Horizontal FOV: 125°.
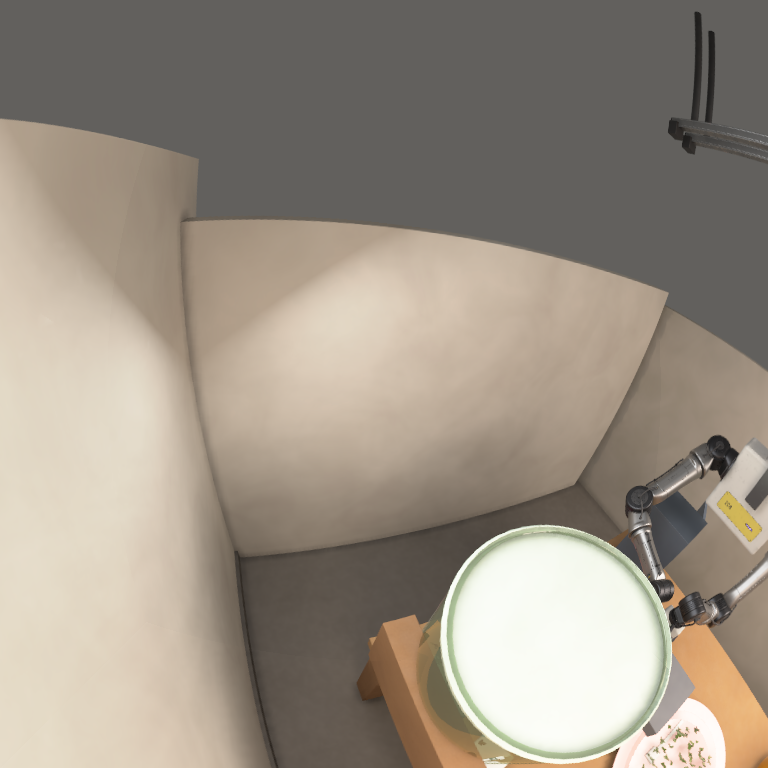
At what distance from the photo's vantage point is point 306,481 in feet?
4.978

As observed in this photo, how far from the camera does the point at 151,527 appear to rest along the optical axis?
0.520m

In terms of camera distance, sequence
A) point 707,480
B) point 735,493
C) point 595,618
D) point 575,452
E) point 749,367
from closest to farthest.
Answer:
point 595,618 < point 735,493 < point 749,367 < point 707,480 < point 575,452

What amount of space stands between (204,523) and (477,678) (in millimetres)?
970

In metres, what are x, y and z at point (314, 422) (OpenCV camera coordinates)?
(-0.271, 0.150, 1.352)

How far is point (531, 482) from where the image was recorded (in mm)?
2238

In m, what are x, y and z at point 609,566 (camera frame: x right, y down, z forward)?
(0.513, 0.416, 0.612)

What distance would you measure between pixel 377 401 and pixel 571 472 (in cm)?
190.2

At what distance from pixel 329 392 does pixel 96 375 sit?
0.949m

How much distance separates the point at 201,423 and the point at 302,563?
3.440 feet

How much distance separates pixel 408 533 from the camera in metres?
2.044

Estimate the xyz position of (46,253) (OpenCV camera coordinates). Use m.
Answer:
(-0.347, -0.134, 0.225)

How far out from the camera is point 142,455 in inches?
21.16

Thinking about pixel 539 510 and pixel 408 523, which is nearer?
pixel 408 523

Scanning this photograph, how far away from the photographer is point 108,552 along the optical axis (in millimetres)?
329

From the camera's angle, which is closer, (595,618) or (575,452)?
(595,618)

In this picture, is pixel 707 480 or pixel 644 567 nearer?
pixel 644 567

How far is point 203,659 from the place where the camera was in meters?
0.591

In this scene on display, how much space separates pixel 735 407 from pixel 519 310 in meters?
1.591

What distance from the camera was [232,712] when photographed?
2.084ft

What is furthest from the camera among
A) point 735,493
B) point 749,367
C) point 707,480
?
point 707,480

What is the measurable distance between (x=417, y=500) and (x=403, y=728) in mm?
1326

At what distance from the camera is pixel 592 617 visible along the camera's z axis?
50.5cm
